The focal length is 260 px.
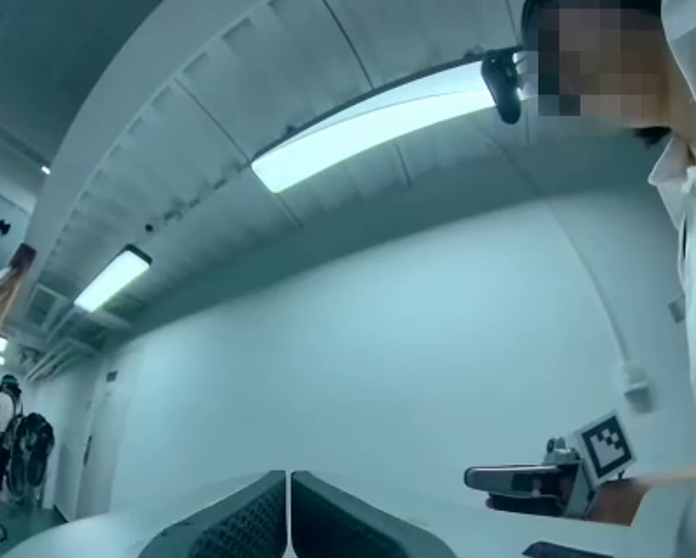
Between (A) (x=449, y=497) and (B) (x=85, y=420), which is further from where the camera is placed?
(B) (x=85, y=420)

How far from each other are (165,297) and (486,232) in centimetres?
251.6

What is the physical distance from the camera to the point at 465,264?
1.184 meters

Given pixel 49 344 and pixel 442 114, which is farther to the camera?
pixel 49 344

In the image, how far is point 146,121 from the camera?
3.529ft

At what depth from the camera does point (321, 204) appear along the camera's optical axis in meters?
1.673

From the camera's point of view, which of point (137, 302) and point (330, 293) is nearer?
point (330, 293)

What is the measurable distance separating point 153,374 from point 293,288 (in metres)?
1.334

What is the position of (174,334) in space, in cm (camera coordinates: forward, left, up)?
(173.4, 133.1, -38.5)

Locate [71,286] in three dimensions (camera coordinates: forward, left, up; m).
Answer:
(1.809, 2.735, 0.091)

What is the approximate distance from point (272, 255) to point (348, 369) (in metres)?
0.991

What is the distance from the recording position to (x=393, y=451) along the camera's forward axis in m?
0.829

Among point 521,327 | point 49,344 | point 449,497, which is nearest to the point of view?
point 449,497

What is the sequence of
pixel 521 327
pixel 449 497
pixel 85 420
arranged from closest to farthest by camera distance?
1. pixel 449 497
2. pixel 521 327
3. pixel 85 420

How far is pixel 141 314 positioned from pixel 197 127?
80.26 inches

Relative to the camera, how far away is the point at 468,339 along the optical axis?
3.236 feet

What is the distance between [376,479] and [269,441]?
0.508m

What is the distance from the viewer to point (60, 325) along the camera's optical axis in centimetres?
182.8

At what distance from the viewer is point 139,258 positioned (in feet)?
4.427

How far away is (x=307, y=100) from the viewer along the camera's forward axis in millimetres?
1196

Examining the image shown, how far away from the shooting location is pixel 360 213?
1.628m

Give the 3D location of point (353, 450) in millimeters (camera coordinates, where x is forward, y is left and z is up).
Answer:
(874, -45, -632)

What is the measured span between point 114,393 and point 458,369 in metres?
2.697
